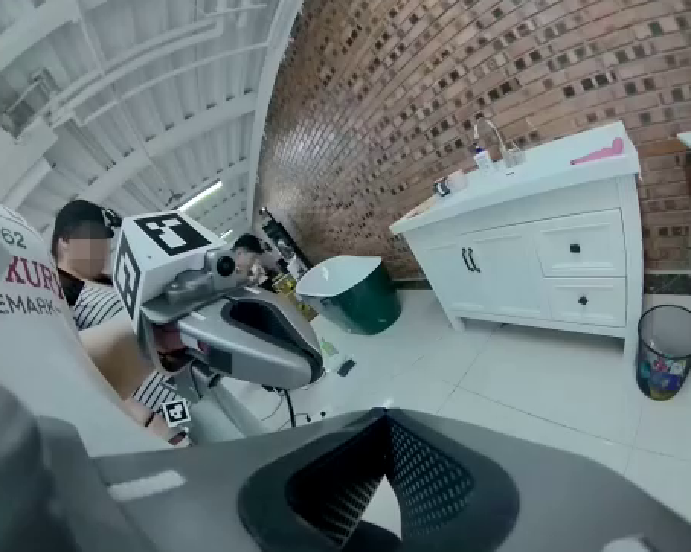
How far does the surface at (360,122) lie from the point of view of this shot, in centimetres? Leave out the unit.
172.4
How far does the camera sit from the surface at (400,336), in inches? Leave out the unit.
67.9
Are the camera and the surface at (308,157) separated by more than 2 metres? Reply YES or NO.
YES
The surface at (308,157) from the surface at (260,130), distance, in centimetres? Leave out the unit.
133.0
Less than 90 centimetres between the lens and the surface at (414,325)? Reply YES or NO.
NO
